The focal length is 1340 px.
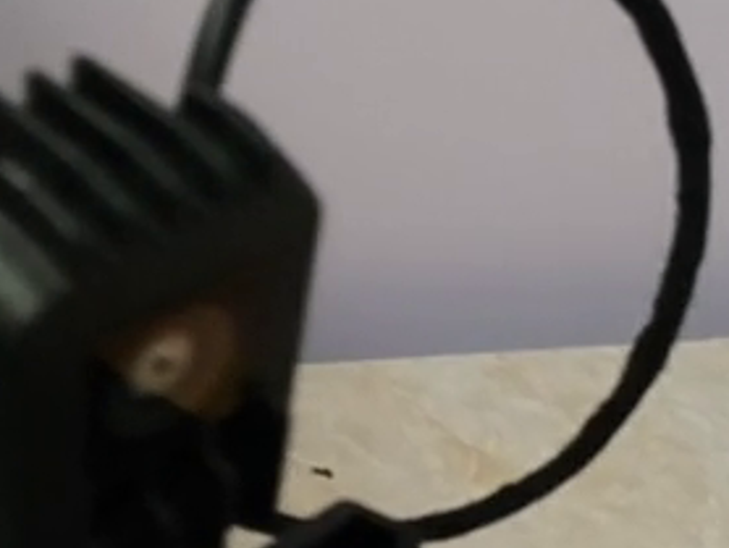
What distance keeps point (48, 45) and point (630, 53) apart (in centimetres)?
30.6

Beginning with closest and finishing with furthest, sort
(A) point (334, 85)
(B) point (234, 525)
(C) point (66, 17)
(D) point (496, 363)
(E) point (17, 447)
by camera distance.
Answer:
(E) point (17, 447) < (B) point (234, 525) < (C) point (66, 17) < (A) point (334, 85) < (D) point (496, 363)

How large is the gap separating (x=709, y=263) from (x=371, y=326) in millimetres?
218

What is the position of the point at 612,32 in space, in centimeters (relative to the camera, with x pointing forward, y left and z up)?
(70.6, -13.2, 13.0)

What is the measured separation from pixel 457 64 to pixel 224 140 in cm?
58.8

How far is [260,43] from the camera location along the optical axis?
65.8cm

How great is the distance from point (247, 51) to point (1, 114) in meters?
0.554

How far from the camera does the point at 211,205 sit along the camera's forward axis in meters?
0.113

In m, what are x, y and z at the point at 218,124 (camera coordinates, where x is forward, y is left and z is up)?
(0.117, 0.013, 0.013)

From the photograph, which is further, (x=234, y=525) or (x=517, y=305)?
(x=517, y=305)

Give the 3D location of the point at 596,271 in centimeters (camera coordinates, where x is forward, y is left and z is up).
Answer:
(79.3, -13.8, 0.2)

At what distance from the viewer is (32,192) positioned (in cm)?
10.6

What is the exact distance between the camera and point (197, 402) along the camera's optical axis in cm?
12.5

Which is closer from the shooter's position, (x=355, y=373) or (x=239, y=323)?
(x=239, y=323)

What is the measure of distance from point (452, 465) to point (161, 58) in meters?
0.244

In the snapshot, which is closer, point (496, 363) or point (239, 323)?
point (239, 323)

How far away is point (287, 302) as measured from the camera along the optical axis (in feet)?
0.414

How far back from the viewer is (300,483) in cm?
62.6

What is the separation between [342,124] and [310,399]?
0.143m

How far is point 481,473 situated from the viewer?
647mm

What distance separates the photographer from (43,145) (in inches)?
4.34

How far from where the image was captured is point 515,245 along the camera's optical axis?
767 mm

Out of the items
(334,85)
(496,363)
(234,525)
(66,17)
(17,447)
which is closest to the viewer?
(17,447)
